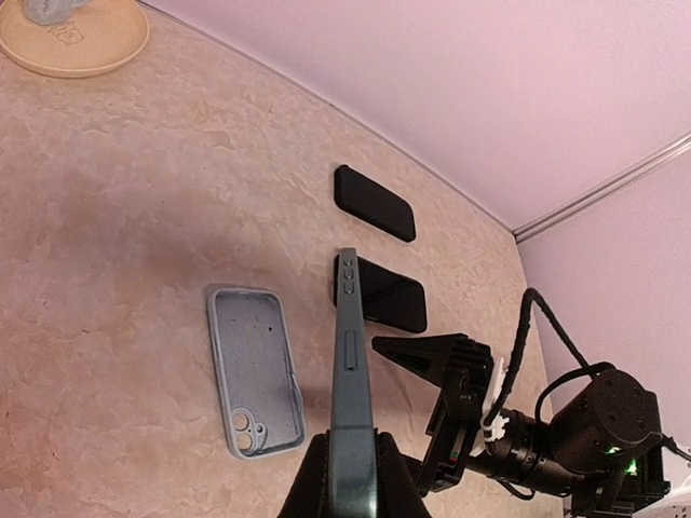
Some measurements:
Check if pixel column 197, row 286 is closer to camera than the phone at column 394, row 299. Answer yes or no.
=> Yes.
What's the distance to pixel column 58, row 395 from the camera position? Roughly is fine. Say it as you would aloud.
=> Two hundred seven millimetres.
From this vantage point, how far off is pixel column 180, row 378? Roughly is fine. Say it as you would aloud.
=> Two hundred eighty millimetres.
